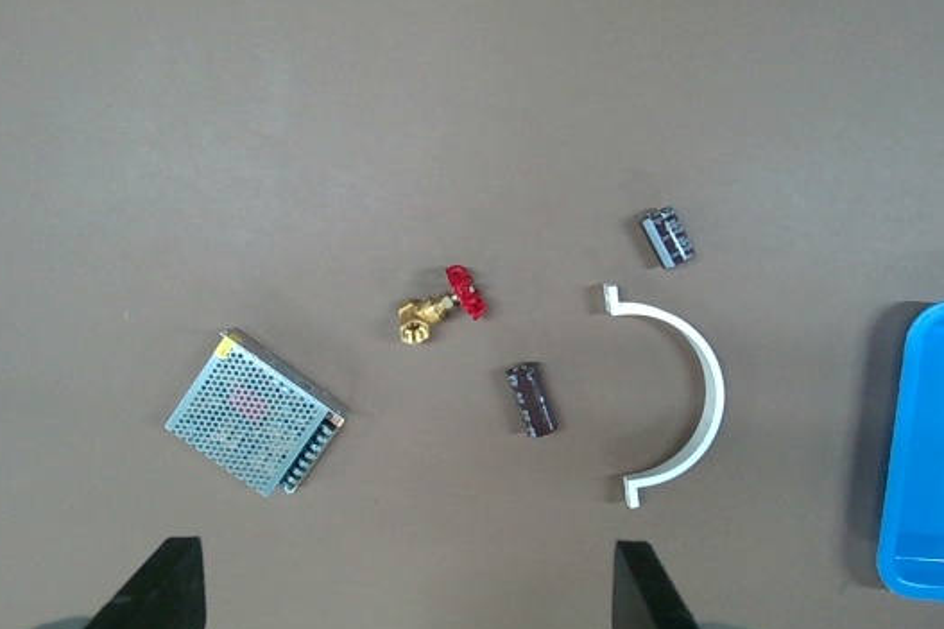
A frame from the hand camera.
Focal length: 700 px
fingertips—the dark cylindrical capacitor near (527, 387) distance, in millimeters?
448
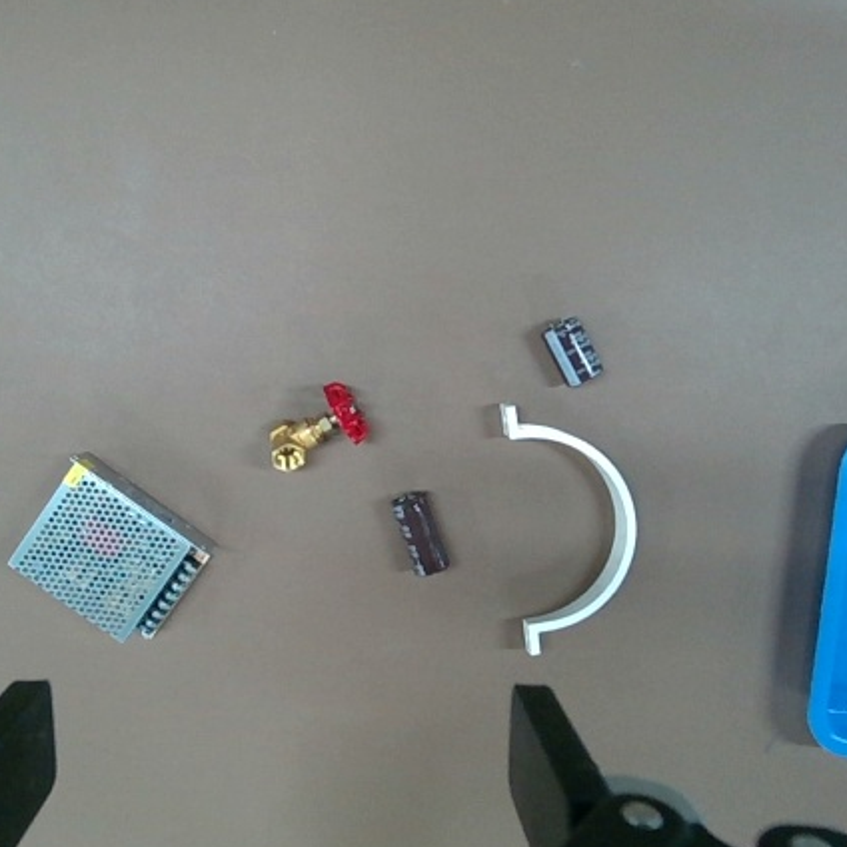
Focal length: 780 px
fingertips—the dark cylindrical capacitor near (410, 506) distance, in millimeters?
443
